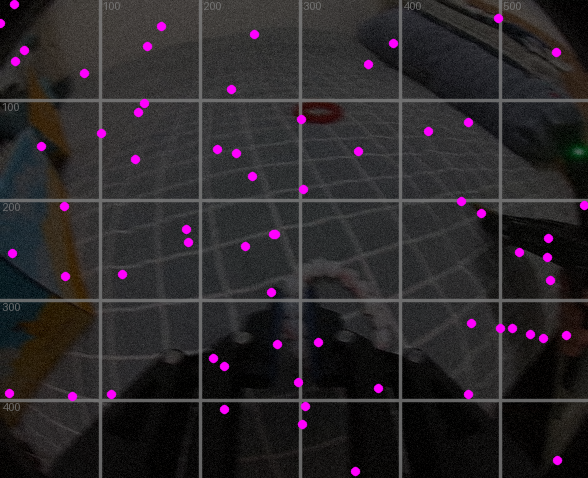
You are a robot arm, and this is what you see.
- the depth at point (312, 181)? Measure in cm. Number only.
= 19.4
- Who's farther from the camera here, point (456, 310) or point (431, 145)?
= point (431, 145)
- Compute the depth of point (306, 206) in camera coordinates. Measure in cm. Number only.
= 17.9
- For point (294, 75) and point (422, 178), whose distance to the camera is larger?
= point (294, 75)
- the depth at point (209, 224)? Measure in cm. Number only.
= 16.7
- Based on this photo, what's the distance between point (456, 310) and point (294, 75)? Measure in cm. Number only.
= 52.9
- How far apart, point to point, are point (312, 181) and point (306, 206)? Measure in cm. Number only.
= 2.9
